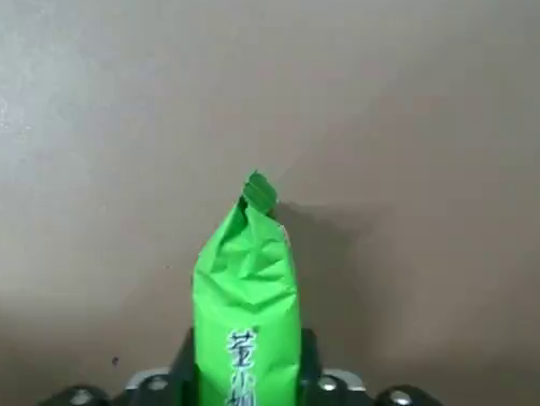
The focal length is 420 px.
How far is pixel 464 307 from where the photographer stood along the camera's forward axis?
6.92 inches

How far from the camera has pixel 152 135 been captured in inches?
7.02

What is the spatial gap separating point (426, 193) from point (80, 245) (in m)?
0.149

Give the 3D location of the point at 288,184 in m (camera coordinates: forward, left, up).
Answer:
(0.177, -0.008, 0.008)

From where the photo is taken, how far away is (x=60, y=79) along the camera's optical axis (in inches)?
7.04

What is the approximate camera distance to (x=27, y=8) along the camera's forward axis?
180mm

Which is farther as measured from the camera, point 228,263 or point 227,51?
point 227,51

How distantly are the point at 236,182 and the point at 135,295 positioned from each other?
64 millimetres

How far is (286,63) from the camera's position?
178 millimetres

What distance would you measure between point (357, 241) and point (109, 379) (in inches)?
4.74

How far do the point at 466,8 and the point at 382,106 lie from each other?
5.7 cm

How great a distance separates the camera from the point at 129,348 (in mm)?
177

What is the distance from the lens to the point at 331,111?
0.583ft

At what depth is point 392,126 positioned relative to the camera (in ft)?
0.582

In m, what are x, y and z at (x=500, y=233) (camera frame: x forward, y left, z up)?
(0.176, -0.099, -0.013)

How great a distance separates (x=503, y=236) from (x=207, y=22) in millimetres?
157

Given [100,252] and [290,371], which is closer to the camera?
[290,371]

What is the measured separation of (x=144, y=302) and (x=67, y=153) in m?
0.071

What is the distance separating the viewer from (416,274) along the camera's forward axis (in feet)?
0.578

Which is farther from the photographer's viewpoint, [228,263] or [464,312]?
[464,312]

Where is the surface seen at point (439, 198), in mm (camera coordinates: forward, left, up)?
(177, -73, 2)
